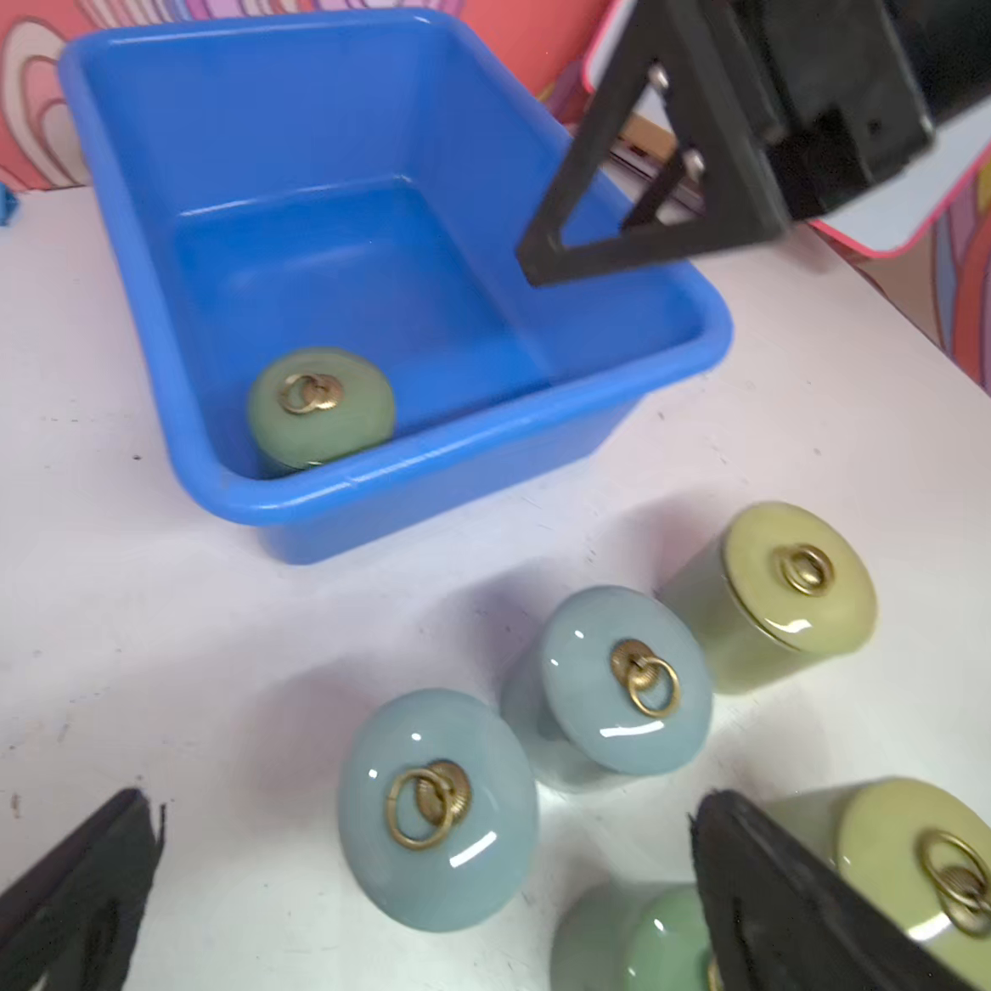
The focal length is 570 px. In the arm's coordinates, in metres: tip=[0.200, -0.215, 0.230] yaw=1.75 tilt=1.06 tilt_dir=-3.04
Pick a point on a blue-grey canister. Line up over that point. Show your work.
Blue-grey canister: pixel (437, 811)
Spot straight below the gripper: (375, 867)
Offset right in the picture ≈ 0.021 m
Offset up in the picture ≈ 0.016 m
Picture right, in the arm's axes = (cos(yaw), sin(yaw)) = (cos(1.75), sin(1.75)) = (-0.178, 0.984)
Picture up, in the arm's axes = (-sin(yaw), cos(yaw)) = (-0.984, -0.178)
Move = offset right × picture right + offset up × picture up = 0.021 × (-0.178, 0.984) + 0.016 × (-0.984, -0.178) = (-0.019, 0.018) m
Target = tip + move = (0.200, -0.215) + (-0.019, 0.018) = (0.181, -0.197) m
Distance to move = √((-0.019)² + 0.018²) = 0.026 m
Lined up before moving (within 0.02 m)? 0.026 ≥ 0.02, so no
